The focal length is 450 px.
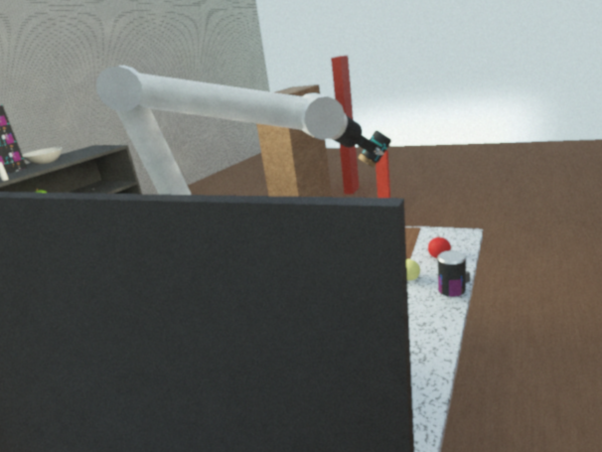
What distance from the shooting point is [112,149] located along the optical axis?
2.292 meters

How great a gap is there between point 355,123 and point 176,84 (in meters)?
0.457

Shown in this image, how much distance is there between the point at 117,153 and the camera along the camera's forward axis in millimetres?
2410

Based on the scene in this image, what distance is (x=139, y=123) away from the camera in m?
1.136

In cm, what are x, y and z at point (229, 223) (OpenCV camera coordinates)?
(-6.9, -0.3, 44.2)

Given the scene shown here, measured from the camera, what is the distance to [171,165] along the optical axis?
119.7cm

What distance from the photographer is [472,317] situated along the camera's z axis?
219.0 cm

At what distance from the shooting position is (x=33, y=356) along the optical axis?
2.337ft

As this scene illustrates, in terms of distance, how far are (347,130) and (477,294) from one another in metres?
1.579

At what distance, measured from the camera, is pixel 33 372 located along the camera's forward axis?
73.4 centimetres

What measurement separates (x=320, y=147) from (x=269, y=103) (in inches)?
69.49

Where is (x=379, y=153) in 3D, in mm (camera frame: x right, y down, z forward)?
(227, -206, 1289)

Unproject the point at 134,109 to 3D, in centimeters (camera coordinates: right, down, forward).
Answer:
(-40.2, -28.1, 112.4)

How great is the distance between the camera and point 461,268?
117.2 centimetres

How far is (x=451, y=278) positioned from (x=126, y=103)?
3.033ft

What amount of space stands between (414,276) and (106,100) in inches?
36.35

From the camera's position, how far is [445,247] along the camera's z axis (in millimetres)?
1386
